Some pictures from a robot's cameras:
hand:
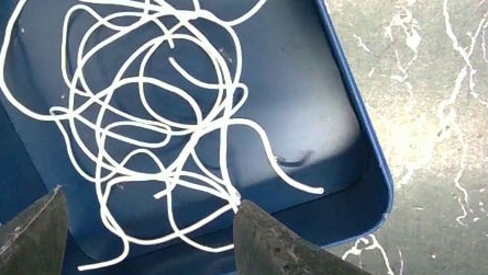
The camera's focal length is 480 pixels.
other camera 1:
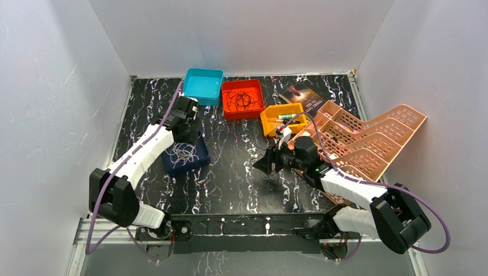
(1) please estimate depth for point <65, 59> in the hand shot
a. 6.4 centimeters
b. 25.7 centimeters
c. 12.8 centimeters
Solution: b
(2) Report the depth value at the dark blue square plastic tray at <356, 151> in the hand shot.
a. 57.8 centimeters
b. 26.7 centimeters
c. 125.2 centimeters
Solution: b
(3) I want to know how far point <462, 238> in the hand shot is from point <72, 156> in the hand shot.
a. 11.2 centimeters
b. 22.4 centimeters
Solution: b
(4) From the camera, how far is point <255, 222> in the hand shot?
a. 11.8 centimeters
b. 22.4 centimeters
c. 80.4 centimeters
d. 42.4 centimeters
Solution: a
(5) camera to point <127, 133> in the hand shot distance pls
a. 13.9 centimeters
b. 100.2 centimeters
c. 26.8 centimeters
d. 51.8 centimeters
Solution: c
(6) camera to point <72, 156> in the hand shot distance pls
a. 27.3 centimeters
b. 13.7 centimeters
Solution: a
